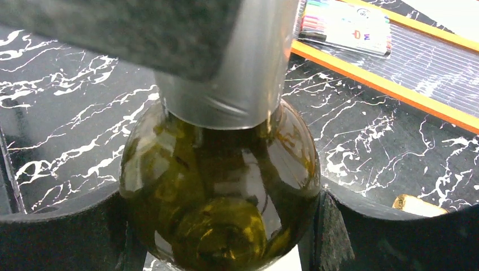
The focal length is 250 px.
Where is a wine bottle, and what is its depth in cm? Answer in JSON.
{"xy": [220, 174], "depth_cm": 7.7}
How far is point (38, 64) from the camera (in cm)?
36.2
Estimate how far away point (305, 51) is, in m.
0.365
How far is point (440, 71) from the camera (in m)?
0.388
